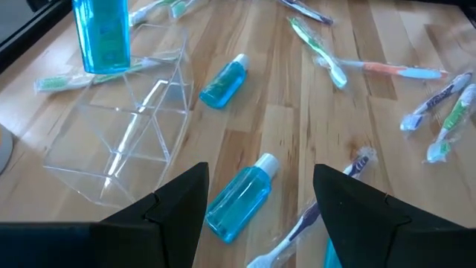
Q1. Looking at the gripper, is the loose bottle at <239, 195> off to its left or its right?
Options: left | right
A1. left

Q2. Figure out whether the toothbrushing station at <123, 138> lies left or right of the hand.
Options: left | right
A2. left

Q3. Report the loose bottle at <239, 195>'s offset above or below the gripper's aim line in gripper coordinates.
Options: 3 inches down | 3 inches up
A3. 3 inches down

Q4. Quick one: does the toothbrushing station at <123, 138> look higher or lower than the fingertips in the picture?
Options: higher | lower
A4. higher

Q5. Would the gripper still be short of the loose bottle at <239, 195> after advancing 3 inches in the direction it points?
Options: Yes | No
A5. Yes

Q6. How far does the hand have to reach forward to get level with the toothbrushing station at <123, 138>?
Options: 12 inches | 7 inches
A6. 7 inches

